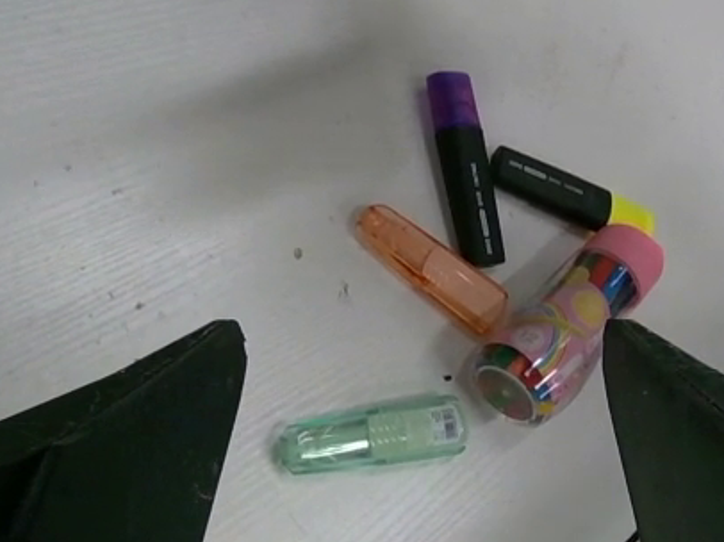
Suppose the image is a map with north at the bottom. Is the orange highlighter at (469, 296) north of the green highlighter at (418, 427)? No
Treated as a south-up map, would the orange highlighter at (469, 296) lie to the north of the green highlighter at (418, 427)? No
